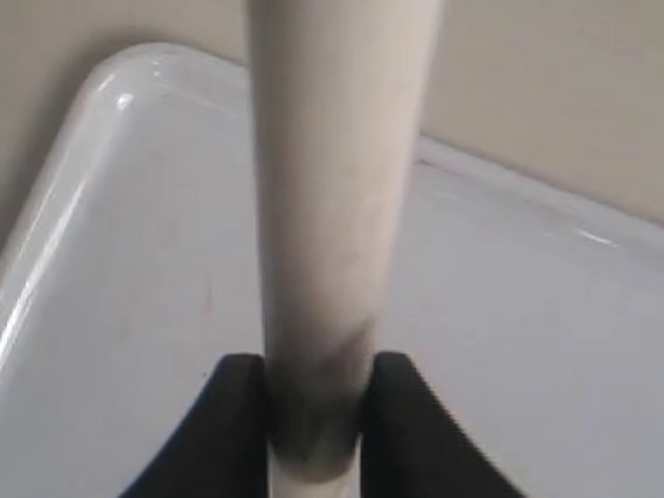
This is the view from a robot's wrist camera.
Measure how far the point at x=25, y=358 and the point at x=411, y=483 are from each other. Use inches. Approx. 10 in.
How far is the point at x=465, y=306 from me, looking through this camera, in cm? Approx. 30 cm.
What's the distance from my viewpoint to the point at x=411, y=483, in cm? Approx. 9 cm.
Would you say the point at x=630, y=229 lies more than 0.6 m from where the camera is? Nope.
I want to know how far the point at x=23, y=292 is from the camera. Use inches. Approx. 12 in.
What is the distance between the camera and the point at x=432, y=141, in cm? Approx. 30 cm.
